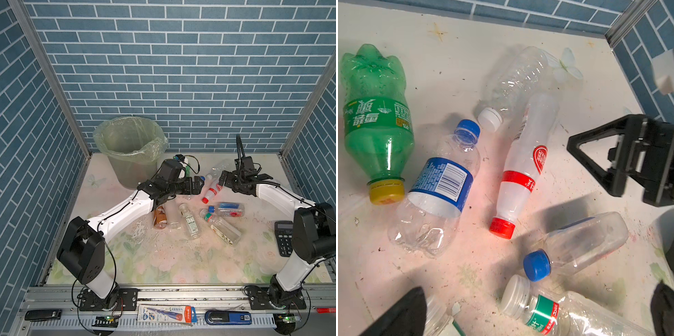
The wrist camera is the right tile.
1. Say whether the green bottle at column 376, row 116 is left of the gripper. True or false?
true
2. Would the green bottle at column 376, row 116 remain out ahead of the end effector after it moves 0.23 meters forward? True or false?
false
